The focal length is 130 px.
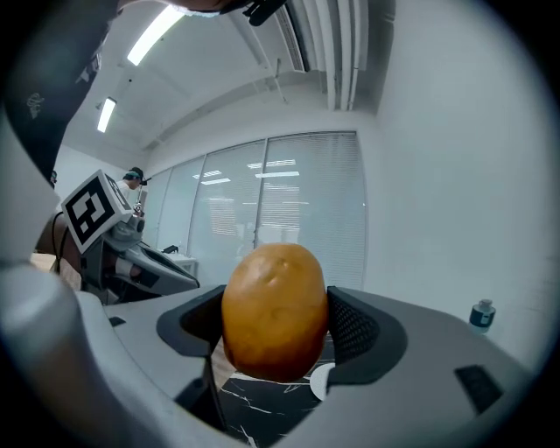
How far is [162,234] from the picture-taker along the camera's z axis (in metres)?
2.06

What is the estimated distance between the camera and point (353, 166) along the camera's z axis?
3.986 feet

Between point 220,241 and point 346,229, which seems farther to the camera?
point 220,241

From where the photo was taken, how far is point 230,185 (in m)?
1.67

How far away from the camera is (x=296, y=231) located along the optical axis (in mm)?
1287

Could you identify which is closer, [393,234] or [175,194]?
[393,234]

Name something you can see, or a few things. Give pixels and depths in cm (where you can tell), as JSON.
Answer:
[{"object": "food", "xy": [276, 310], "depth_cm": 5.5}, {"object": "plate", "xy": [322, 381]}]

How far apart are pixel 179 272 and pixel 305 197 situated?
1284 mm

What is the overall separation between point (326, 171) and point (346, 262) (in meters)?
0.93

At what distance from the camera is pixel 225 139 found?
185.8 centimetres

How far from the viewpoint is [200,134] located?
215.4 cm

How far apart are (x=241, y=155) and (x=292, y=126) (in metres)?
0.81

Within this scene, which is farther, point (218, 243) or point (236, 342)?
point (218, 243)

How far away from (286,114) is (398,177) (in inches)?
64.62

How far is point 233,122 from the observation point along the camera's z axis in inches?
74.43

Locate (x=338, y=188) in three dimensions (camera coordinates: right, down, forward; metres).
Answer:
(0.592, -0.335, 1.232)

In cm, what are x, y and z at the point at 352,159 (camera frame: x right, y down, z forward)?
(78.4, -66.8, 123.1)

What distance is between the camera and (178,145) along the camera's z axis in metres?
2.42
